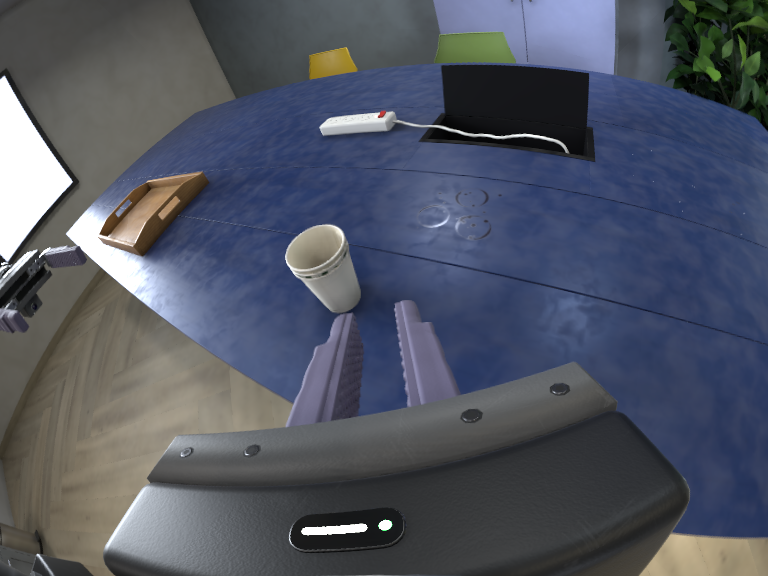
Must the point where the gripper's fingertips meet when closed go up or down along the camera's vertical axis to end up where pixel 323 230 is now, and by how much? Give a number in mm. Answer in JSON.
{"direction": "up", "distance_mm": 95}

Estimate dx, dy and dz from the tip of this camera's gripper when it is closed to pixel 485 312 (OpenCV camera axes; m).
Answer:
(0.127, 0.008, 0.206)

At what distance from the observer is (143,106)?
7.589 ft

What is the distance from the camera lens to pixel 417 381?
0.329 ft

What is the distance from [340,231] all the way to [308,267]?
7.5cm

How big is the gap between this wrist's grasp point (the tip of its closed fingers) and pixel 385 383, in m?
0.20

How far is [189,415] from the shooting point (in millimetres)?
1263

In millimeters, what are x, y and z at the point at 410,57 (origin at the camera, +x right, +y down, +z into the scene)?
(208, -1806, 2147)

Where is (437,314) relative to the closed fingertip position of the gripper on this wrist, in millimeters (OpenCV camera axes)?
(69, 11, 222)

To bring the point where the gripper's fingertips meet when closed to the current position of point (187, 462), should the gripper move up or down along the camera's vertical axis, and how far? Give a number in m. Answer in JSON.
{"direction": "down", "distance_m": 0.021}

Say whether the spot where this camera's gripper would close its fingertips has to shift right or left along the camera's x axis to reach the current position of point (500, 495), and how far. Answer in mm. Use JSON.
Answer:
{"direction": "right", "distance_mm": 21}

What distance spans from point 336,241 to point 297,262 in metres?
0.06

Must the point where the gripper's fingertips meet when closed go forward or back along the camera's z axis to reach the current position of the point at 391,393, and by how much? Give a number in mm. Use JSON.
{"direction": "forward", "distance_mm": 173}

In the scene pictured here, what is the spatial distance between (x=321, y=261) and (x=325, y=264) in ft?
0.28

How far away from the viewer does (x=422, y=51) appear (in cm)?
206.4

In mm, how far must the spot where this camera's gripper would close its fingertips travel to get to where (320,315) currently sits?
281

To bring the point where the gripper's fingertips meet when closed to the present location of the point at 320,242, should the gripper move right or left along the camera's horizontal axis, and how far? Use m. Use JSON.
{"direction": "left", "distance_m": 0.080}

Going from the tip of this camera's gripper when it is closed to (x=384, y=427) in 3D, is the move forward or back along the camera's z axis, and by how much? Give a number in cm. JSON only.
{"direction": "back", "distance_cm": 11.7}

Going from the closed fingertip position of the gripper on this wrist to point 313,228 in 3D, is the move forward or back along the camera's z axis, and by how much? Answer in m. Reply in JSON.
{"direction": "forward", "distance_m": 0.223}

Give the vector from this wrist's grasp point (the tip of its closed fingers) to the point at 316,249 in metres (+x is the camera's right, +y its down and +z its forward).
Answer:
(-0.086, -0.073, 0.244)
